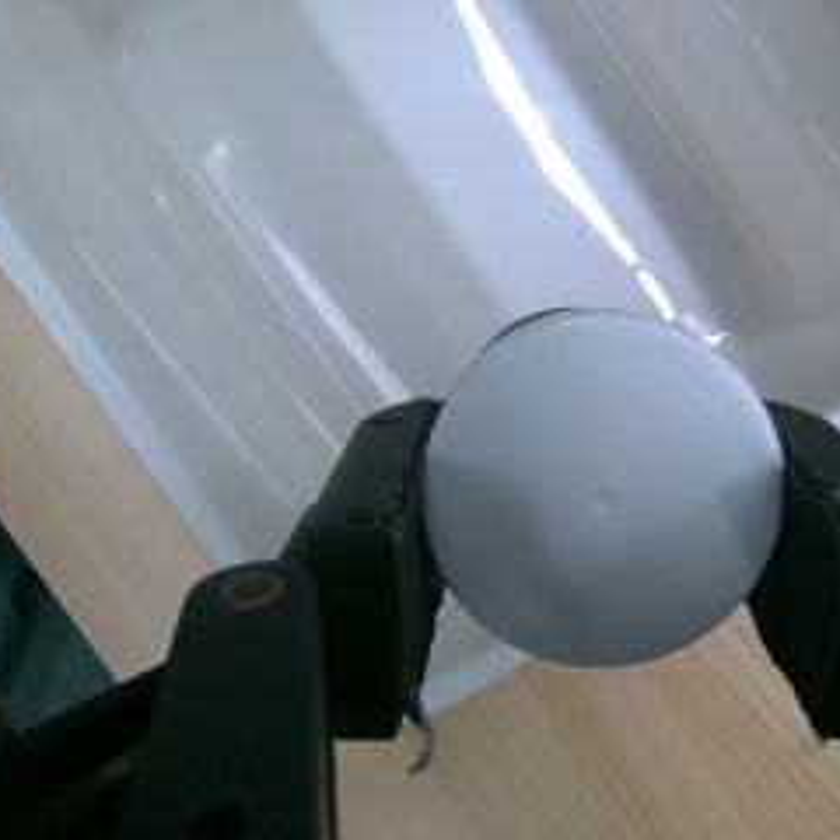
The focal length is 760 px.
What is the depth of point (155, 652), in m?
0.286
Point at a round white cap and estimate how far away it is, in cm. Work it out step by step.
Pixel: (603, 449)
Endpoints: (425, 488), (782, 488)
Apparent span = 782 - 425 = 357 px
Real span ≈ 4.0 cm
Distance = focal length * real span / apparent span = 760 * 4.0 / 357 = 8.5 cm
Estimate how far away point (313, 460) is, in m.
0.266
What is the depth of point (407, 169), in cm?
26.8
